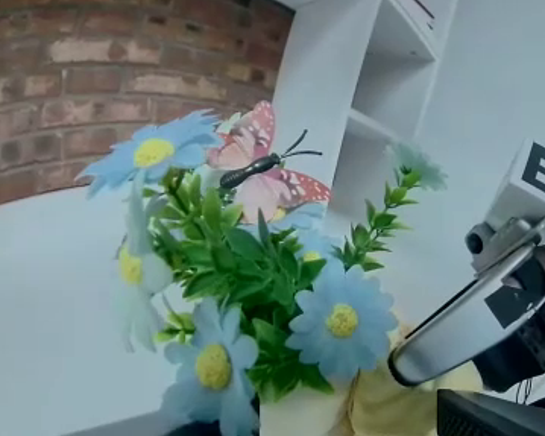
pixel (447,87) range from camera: 475 mm
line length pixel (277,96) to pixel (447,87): 430 mm
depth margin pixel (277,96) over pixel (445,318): 469 mm
